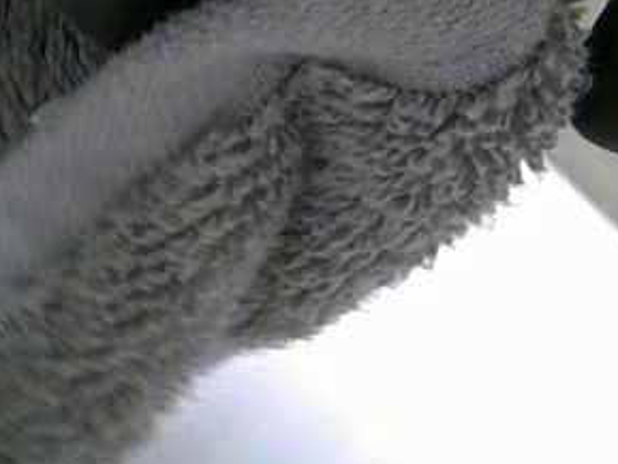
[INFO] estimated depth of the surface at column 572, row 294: 481 millimetres
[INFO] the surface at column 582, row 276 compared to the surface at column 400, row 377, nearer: the surface at column 400, row 377
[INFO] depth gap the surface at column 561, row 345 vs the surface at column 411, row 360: 77 millimetres
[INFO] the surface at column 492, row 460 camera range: 329 millimetres
